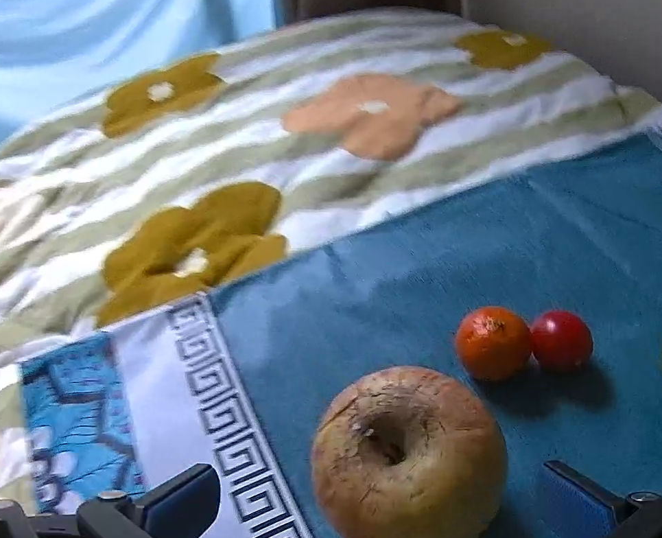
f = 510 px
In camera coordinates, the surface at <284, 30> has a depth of 111.5 cm.
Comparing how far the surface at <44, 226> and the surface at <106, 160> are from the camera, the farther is the surface at <106, 160>.
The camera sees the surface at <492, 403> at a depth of 22.7 cm.
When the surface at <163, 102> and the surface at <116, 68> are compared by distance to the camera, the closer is the surface at <163, 102>.
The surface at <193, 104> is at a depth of 92.5 cm.
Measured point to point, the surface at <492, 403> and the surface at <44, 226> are 75.9 cm apart.
